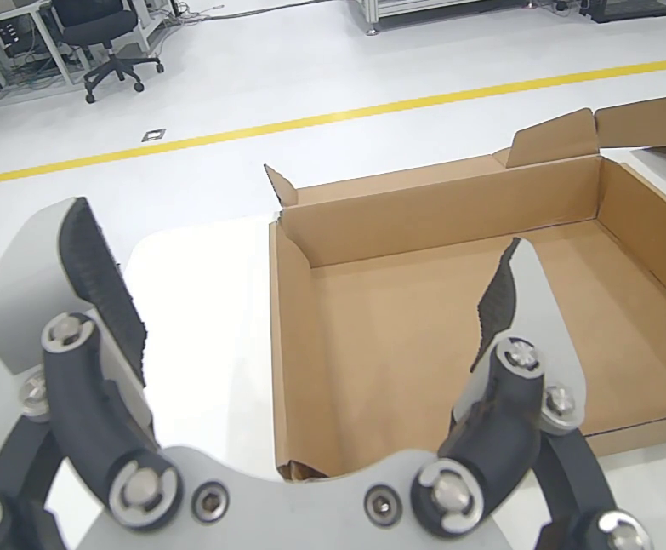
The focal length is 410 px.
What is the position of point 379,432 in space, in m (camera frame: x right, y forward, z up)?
(0.032, 0.302, -0.108)

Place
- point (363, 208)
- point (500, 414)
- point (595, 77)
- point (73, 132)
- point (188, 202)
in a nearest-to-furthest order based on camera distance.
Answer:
point (500, 414) → point (363, 208) → point (188, 202) → point (595, 77) → point (73, 132)

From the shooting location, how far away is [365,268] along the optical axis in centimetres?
40.7

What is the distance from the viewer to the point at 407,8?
2675mm

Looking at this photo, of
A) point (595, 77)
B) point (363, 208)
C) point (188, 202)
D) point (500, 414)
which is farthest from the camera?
point (595, 77)

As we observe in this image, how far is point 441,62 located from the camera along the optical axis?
2313 millimetres

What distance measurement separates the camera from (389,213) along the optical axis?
1.302ft

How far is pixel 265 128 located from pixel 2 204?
143.5 centimetres

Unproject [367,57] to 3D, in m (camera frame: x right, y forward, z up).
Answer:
(0.233, 2.472, 1.386)

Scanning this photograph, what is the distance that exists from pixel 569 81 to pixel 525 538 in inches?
92.62

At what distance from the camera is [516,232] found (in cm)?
41.6

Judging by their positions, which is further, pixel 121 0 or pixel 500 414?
pixel 121 0

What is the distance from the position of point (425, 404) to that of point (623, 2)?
3.331 meters

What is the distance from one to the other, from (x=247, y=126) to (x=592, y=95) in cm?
171.6

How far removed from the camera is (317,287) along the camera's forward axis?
1.299ft

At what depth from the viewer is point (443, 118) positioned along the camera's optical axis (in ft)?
6.313

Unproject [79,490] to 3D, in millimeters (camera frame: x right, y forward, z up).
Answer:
(-179, 285, -154)

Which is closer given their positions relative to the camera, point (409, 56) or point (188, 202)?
point (188, 202)

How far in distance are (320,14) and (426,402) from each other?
11.883ft

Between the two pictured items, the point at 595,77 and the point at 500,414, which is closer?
the point at 500,414

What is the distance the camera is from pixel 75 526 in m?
0.269

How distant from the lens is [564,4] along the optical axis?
263.5 centimetres

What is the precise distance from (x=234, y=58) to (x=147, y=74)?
690mm
